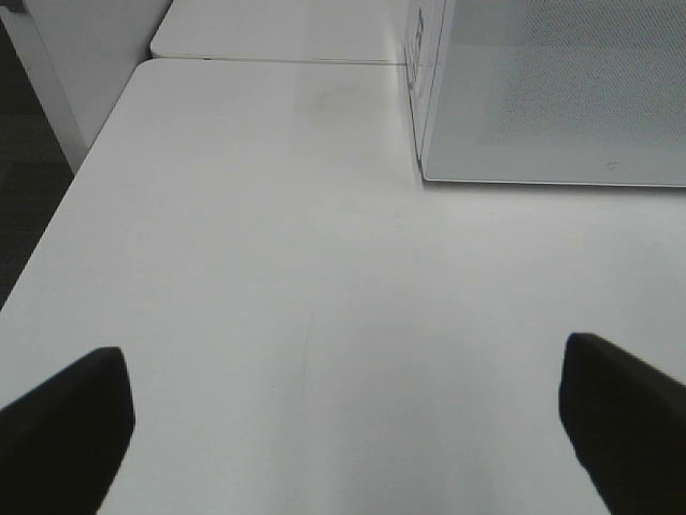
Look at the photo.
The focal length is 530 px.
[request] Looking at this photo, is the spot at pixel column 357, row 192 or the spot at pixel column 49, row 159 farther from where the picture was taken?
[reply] the spot at pixel column 49, row 159
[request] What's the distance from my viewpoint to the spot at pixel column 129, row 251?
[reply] 18.8 inches
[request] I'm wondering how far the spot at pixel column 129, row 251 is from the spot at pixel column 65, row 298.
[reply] 2.5 inches
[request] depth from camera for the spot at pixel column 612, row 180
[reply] 20.5 inches
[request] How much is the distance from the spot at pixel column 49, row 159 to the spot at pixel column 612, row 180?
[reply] 61.0 inches
